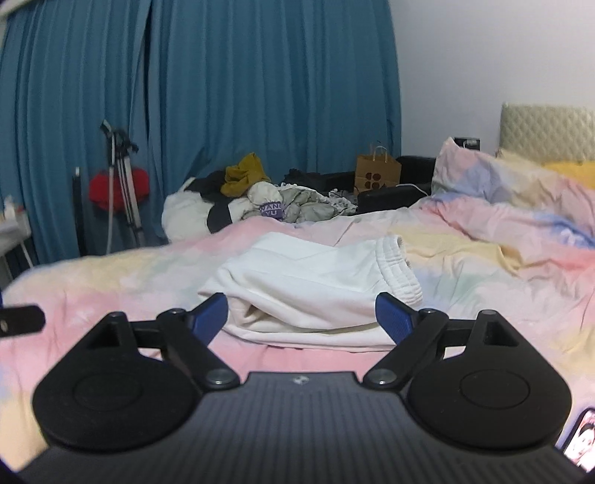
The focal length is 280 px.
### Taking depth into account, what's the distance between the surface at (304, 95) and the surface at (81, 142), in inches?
Close to 60.7 in.

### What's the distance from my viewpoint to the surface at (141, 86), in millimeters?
It's roughly 1364 mm from the lens.

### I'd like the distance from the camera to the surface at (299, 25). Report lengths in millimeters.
The surface at (299, 25) sits about 1477 mm away.

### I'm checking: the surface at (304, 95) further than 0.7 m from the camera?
Yep.

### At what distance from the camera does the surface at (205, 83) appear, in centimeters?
Estimated at 146.4 cm.

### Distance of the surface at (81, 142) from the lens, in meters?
Somewhere near 1.315 m.

